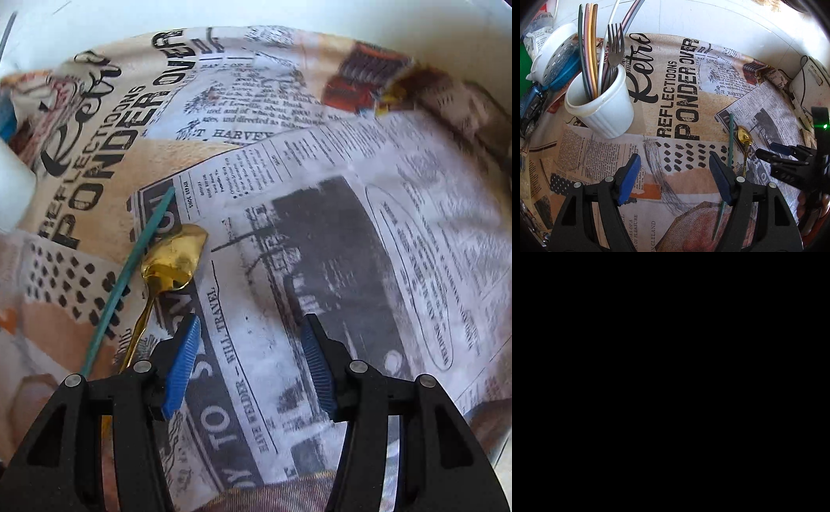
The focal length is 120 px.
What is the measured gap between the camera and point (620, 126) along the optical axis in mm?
166

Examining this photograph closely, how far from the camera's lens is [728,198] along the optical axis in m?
0.064

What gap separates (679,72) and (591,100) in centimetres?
20.1

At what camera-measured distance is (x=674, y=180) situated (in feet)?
0.522

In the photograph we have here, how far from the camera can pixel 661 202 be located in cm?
14.3

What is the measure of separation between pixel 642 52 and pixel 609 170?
31.5 cm

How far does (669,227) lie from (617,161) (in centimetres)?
12.8

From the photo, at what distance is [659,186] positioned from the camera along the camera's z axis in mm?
153

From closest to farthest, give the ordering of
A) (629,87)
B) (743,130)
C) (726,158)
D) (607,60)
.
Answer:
(607,60) → (726,158) → (743,130) → (629,87)

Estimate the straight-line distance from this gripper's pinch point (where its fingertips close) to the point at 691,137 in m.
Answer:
0.069

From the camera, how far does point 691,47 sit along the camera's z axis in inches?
10.90

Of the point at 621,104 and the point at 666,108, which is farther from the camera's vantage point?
the point at 666,108

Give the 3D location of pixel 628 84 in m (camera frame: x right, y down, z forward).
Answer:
(-0.102, -0.088, 0.235)

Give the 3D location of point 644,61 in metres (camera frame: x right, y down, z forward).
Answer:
(-0.081, -0.168, 0.277)

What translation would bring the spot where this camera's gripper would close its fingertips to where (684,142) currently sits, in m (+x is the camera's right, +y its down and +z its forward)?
(0.015, -0.007, 0.057)

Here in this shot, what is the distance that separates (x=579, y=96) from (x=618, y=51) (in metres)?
0.085

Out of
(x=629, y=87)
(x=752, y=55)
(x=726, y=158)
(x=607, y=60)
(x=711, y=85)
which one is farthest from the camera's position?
(x=752, y=55)

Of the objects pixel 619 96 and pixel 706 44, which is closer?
pixel 619 96

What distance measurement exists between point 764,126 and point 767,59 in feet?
0.884

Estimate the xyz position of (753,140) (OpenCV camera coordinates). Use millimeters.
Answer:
(157, 31, 199)

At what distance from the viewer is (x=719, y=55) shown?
0.294 m

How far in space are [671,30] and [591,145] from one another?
1.103ft

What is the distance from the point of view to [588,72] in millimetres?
125

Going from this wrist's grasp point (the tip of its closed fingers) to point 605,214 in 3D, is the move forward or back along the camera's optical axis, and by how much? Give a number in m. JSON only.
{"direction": "back", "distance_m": 0.089}

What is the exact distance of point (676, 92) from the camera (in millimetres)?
233

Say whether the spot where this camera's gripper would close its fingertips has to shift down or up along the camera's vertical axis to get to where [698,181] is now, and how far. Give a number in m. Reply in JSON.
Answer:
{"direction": "down", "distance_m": 0.049}

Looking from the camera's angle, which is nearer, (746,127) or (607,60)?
(607,60)
